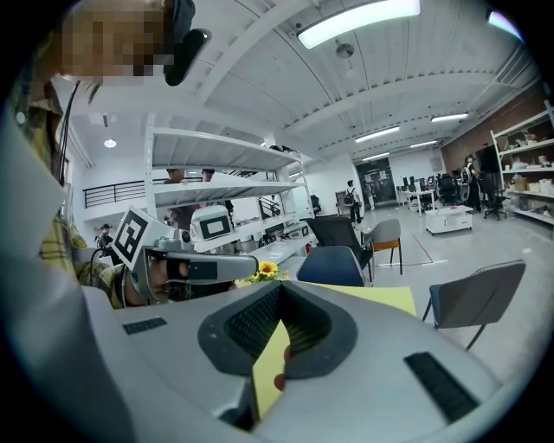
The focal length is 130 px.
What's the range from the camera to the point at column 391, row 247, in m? 1.278
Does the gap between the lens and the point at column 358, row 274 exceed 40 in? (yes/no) no
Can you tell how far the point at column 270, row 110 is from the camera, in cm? 202.6
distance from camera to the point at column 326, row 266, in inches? 31.4
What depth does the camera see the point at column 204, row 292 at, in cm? 15.0
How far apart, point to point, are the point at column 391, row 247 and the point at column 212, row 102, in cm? 306.0
